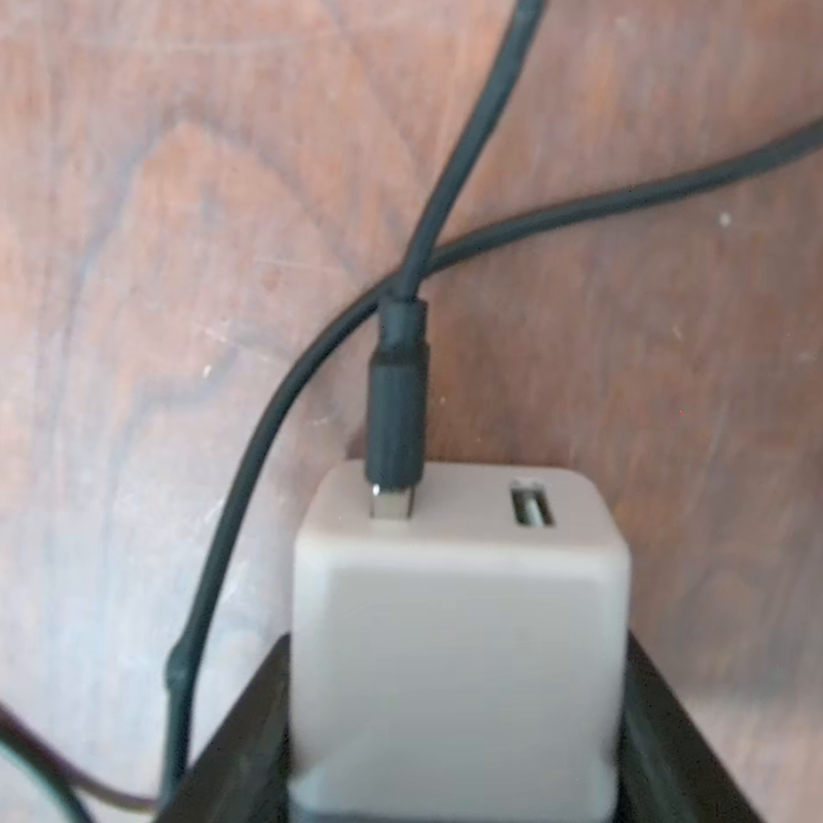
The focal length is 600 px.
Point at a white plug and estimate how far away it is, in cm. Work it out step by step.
Position in the image: (458, 643)
Edges: (290, 663), (624, 670)
Size in the image = sqrt((624 - 290)^2 + (670 - 663)^2) = 334 px
Physical size ≈ 3.9 cm
Distance from the camera = focal length * physical size / size in the image = 600 * 3.9 / 334 = 7.0 cm
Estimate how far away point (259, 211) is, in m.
0.086
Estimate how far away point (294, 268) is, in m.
0.088
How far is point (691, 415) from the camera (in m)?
0.092
